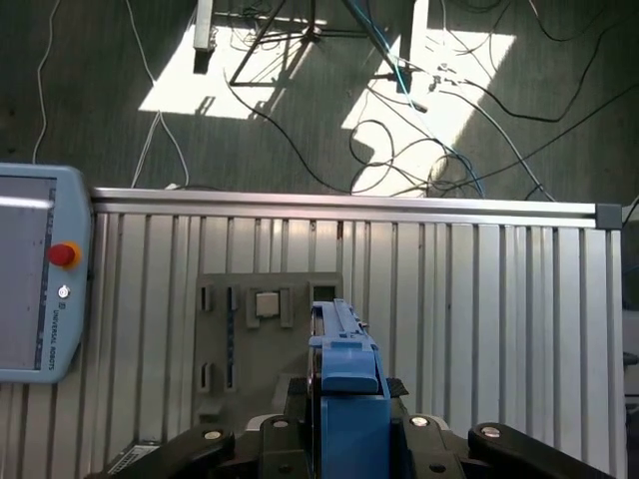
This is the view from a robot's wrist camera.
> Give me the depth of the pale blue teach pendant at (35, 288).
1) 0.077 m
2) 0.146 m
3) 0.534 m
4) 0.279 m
3)
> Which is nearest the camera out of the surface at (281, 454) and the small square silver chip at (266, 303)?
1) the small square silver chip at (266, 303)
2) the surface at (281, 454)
2)
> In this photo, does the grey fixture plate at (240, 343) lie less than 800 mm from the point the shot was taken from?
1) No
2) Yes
2)
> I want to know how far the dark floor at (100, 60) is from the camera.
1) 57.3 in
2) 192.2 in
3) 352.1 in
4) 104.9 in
1)
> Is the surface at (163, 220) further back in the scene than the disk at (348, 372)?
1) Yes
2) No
1)
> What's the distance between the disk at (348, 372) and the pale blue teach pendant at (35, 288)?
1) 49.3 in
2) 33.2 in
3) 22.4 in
3)
